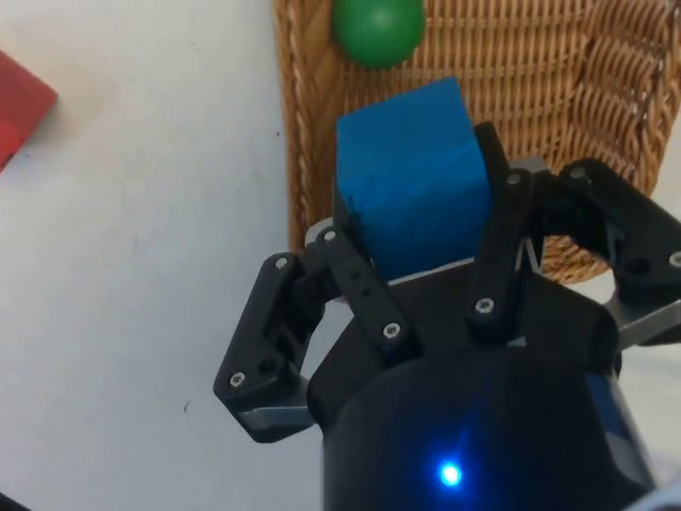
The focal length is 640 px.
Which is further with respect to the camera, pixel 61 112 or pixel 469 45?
pixel 61 112

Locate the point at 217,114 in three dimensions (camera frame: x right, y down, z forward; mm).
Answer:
(-71, -87, 371)

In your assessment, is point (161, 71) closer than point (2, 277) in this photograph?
Yes

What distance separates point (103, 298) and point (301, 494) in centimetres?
29.5

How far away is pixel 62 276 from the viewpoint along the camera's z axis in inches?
17.56

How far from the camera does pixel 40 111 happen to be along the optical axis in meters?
0.34

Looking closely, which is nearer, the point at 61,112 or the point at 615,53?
the point at 615,53

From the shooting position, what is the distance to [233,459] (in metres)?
0.59

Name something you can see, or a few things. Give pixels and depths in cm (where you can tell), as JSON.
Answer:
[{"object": "green ball", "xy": [377, 29], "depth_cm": 28.4}, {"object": "blue cube", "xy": [410, 170]}]

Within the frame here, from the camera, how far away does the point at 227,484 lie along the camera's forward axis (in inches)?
24.45

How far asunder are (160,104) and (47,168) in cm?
8.5

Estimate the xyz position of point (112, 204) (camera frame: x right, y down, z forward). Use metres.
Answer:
(-0.145, -0.039, 0.410)

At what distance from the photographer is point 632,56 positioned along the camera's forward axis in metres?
0.31

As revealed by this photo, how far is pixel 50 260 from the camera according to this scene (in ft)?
1.43

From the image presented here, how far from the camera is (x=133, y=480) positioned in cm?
61.1

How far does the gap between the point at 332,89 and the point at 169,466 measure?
41.4 centimetres

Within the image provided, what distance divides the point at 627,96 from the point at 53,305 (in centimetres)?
39.0

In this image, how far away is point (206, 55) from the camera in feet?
1.14
